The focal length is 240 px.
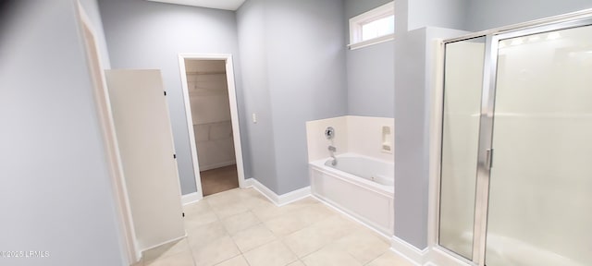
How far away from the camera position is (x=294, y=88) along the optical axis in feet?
10.2

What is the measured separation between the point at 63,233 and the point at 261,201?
84.1 inches

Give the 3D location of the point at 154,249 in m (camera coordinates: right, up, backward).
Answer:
(-1.41, -1.17, -2.37)

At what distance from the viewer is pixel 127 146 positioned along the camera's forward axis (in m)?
2.22

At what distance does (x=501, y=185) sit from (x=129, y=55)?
13.4ft

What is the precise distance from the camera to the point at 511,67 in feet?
6.15

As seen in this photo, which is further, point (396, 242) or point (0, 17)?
point (396, 242)

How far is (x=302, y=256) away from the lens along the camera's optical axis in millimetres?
2139

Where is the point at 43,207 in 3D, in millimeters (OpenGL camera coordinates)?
(-1426, -420, -1342)

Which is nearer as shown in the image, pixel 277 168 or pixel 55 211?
pixel 55 211

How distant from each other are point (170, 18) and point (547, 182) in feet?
13.9

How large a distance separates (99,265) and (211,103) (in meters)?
3.73

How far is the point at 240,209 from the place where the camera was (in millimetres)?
3117

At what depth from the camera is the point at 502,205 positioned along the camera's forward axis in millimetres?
2012

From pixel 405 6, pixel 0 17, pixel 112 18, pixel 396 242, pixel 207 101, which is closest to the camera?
pixel 0 17

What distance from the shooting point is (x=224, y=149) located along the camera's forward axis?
17.0 ft

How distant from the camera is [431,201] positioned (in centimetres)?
194

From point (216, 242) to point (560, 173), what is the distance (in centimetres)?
302

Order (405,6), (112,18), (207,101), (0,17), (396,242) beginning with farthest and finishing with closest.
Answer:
(207,101) → (112,18) → (396,242) → (405,6) → (0,17)

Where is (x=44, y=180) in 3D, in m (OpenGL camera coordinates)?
(-1.41, -0.27, -1.34)

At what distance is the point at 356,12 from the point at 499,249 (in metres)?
2.92

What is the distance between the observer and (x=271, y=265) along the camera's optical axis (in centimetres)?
205

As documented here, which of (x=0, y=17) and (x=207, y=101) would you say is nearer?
(x=0, y=17)
